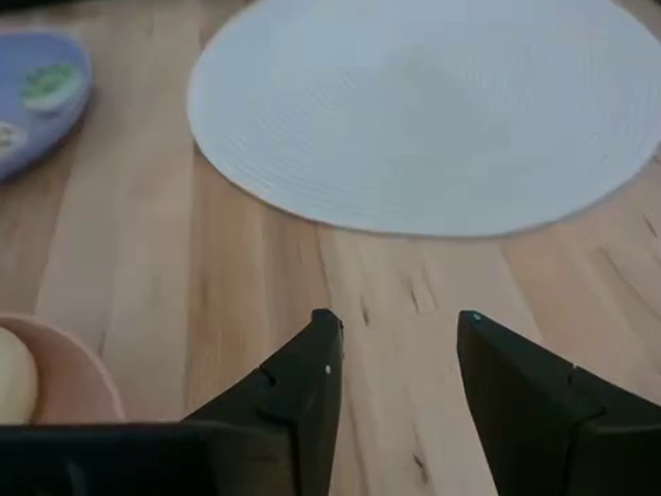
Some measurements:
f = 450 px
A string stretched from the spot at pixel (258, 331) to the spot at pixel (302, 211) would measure 80 mm.
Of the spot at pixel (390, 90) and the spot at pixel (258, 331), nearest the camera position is the spot at pixel (258, 331).
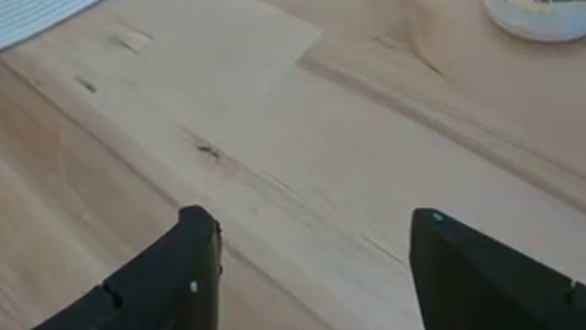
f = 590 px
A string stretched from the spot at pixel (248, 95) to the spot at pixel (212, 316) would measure 154 mm.
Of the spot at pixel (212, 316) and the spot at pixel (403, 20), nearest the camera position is the spot at pixel (212, 316).
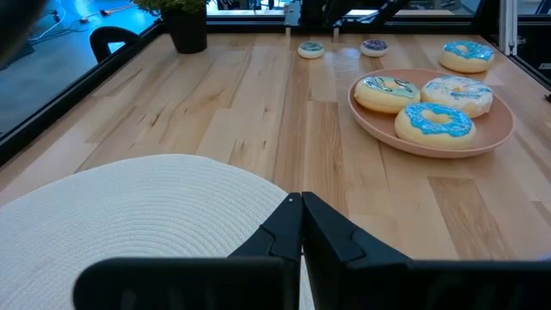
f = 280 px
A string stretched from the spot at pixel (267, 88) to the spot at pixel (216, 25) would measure 309 mm.
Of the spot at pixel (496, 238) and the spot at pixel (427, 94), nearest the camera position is the spot at pixel (496, 238).
